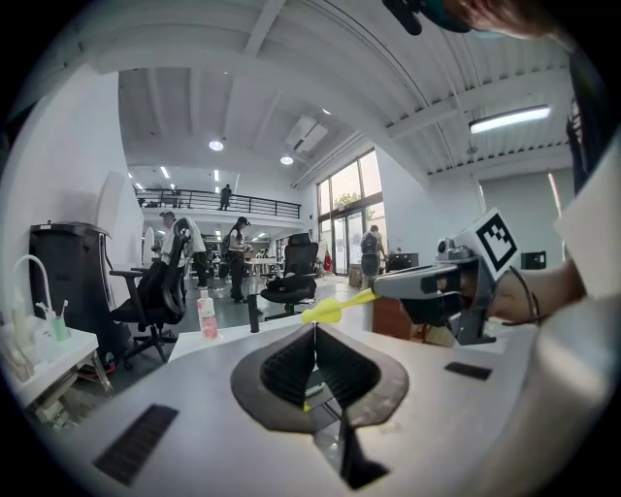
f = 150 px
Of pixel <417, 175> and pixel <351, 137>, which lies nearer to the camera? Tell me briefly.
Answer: Closer: pixel <417, 175>
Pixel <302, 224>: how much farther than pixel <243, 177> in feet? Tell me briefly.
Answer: 4.8 feet, approximately.
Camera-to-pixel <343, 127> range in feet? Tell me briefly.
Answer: Estimated at 12.8 feet.
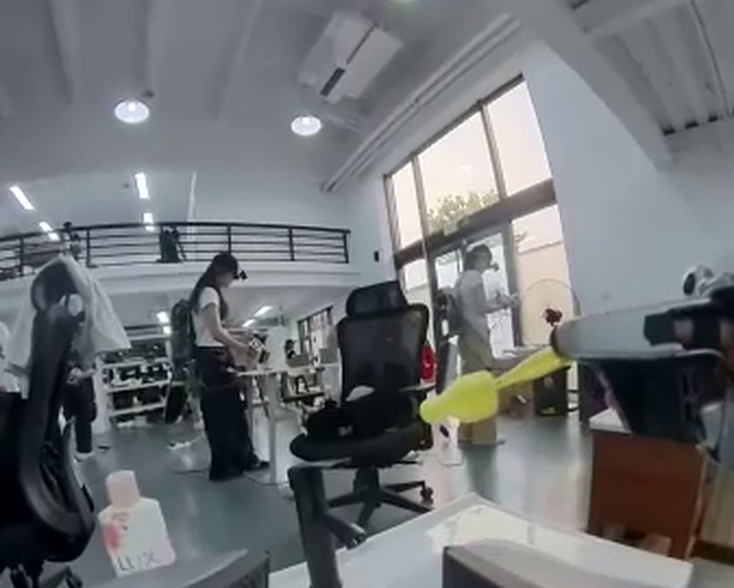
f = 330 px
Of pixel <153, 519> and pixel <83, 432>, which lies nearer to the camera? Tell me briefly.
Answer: Closer: pixel <153, 519>
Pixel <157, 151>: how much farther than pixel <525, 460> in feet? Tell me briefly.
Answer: 10.3 feet, approximately.
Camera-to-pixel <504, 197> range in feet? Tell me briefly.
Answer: Estimated at 14.6 feet.
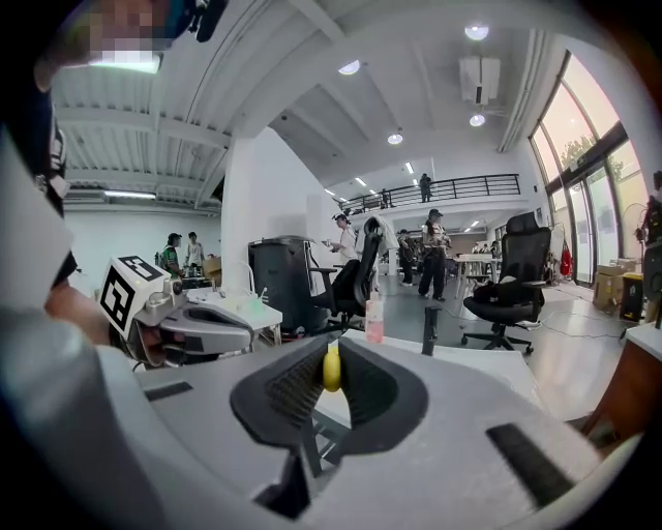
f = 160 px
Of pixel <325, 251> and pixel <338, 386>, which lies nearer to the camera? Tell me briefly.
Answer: Closer: pixel <338, 386>
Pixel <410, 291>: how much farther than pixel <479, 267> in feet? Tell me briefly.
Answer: 6.2 feet, approximately.
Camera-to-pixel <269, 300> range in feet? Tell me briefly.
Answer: Estimated at 4.8 feet.
